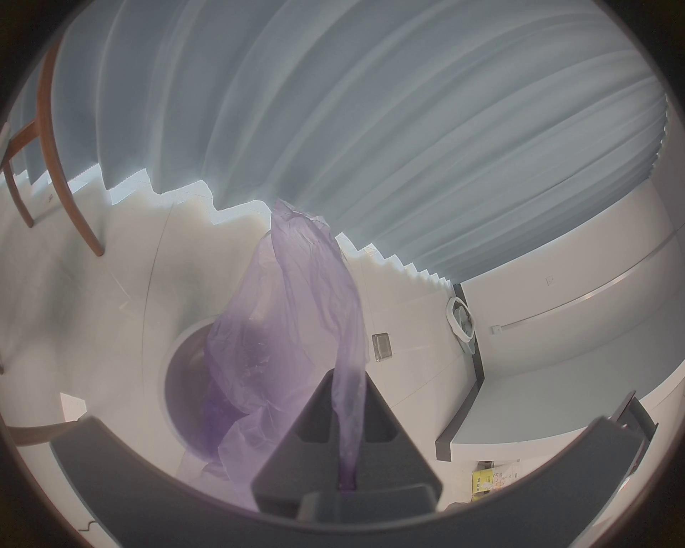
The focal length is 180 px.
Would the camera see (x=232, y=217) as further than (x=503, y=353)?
No

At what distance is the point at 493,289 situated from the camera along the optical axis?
4.504 ft

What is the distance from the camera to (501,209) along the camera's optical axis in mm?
666

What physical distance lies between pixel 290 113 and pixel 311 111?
1.93 inches

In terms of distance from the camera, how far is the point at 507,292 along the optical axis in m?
1.291

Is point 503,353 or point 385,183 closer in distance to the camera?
point 385,183

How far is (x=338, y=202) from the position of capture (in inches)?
23.25

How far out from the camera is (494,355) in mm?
1335

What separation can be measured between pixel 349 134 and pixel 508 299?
1.798 m

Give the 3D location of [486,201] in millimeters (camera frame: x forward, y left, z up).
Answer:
(627, -603, 311)

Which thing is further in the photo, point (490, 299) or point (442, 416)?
point (490, 299)

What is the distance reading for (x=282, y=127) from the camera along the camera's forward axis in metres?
0.340

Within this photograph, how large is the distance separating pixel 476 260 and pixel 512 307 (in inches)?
26.39

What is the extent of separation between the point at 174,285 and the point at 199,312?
93 millimetres

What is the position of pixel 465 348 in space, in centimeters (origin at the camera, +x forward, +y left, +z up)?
(126.6, -98.5, -59.1)

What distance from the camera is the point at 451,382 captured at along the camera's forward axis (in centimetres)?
102.4

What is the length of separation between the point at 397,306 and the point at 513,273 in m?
1.242

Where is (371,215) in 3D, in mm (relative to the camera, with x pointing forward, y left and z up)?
(677, -108, 223)

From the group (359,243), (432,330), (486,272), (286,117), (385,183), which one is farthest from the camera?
(486,272)

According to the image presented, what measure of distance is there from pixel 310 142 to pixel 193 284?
0.461m

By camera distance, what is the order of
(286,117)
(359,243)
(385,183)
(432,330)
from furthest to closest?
(432,330) → (359,243) → (385,183) → (286,117)

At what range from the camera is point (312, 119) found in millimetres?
345

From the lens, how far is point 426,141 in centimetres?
39.5
